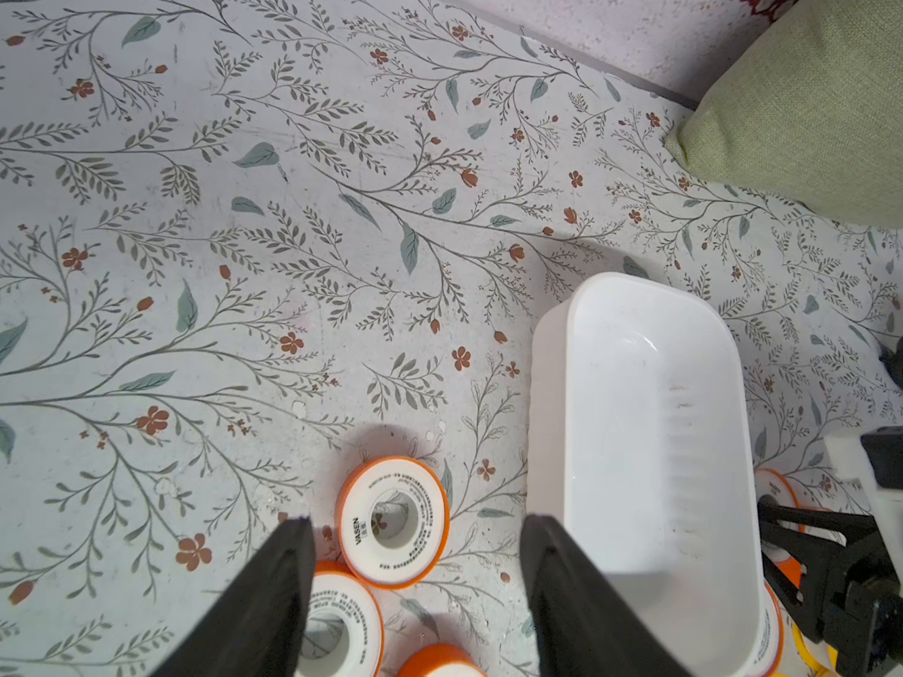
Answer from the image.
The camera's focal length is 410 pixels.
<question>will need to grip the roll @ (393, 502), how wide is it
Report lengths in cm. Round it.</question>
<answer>approximately 7 cm</answer>
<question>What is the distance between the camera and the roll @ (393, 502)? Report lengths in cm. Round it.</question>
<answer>approximately 28 cm</answer>
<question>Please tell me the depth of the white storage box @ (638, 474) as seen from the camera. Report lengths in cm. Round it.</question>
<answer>approximately 33 cm</answer>
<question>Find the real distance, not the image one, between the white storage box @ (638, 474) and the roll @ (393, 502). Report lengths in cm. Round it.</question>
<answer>approximately 20 cm</answer>
